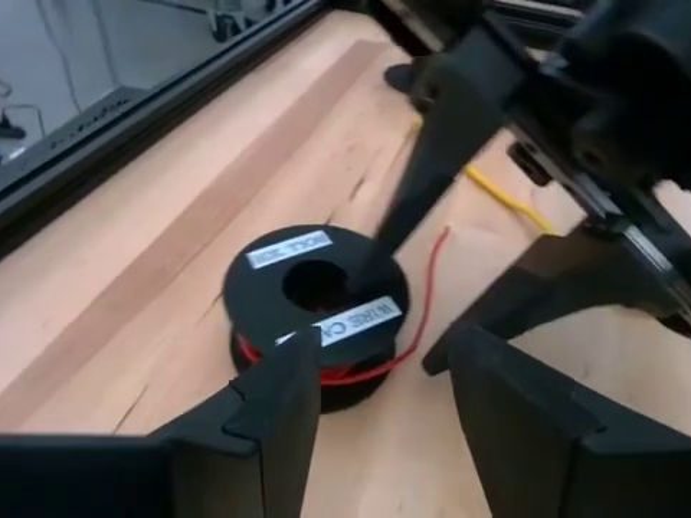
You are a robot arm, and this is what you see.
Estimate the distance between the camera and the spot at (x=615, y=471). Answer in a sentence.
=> It's roughly 5.1 centimetres from the lens.
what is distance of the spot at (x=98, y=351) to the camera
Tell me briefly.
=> Around 17.9 centimetres.
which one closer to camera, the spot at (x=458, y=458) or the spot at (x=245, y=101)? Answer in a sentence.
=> It's the spot at (x=458, y=458).
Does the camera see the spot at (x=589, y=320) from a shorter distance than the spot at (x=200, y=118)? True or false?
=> true
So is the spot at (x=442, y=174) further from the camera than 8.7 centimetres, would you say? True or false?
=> true
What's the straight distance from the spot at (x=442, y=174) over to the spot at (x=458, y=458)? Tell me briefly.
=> 9.8 centimetres
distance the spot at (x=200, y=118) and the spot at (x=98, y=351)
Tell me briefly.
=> 18.6 centimetres or so.
